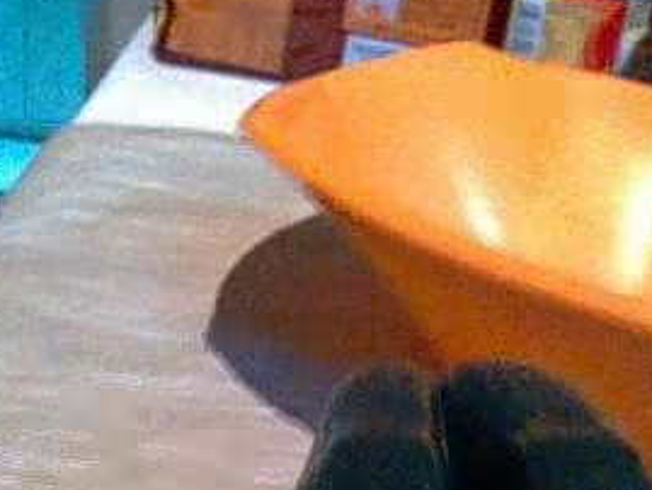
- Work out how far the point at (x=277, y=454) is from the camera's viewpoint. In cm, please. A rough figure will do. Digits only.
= 19
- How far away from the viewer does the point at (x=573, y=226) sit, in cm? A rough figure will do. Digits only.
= 29
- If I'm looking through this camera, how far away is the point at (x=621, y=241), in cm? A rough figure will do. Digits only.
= 28
